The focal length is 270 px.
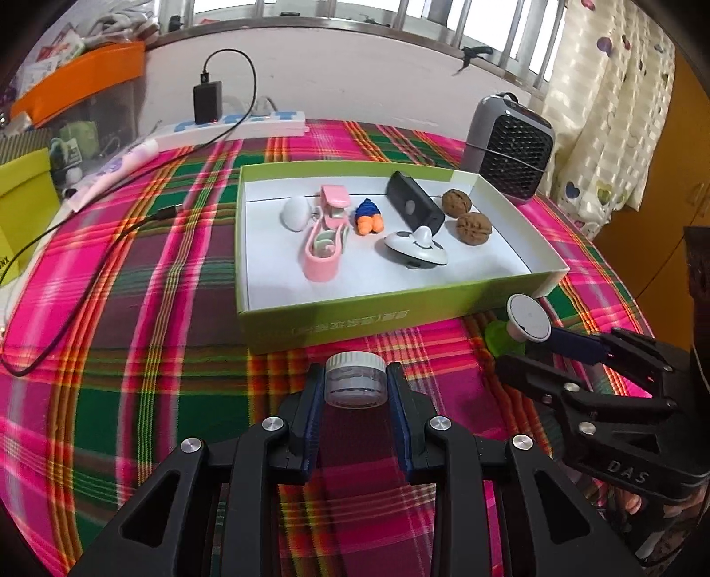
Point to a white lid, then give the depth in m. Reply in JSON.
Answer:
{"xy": [356, 359], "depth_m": 0.111}

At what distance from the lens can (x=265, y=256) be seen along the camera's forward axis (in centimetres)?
17.1

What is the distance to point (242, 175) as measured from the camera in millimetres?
181

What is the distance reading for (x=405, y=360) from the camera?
142 millimetres

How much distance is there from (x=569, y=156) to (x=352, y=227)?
0.748 metres

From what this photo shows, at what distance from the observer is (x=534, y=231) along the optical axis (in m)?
0.202

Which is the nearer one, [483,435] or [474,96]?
[483,435]

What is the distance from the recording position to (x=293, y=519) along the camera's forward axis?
85 mm

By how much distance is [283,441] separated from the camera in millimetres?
74

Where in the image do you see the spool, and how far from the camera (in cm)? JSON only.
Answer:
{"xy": [526, 320], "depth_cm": 13.2}

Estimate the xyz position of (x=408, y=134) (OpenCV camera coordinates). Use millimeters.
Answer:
(101, -313, 437)

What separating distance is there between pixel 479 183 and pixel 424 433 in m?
0.272

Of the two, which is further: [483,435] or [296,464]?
[483,435]

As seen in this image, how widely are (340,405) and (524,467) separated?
0.079 metres

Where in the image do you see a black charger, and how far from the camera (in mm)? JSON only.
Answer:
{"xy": [209, 104], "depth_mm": 277}

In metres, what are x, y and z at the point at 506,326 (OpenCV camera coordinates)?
(0.095, 0.015, 0.153)

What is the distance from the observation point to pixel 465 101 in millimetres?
470

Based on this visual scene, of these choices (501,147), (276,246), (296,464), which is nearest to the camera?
(296,464)

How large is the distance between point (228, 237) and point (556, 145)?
2.613ft

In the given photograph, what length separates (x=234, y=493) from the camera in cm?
4.9
